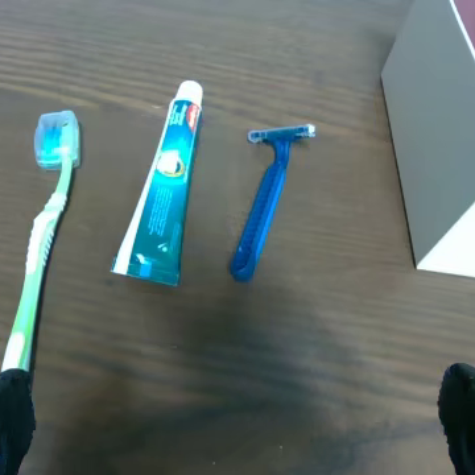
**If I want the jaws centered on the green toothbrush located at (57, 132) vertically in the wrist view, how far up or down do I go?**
up: 1.7 cm

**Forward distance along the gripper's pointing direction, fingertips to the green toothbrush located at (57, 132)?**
18.7 cm

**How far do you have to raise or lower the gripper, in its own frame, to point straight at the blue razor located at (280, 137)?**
up: 0.6 cm

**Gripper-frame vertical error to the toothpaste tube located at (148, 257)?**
down: 3.3 cm

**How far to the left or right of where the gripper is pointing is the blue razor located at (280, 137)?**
right: 3.5 cm

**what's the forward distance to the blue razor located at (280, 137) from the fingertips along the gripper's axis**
21.6 cm

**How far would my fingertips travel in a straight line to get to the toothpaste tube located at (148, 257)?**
13.3 cm

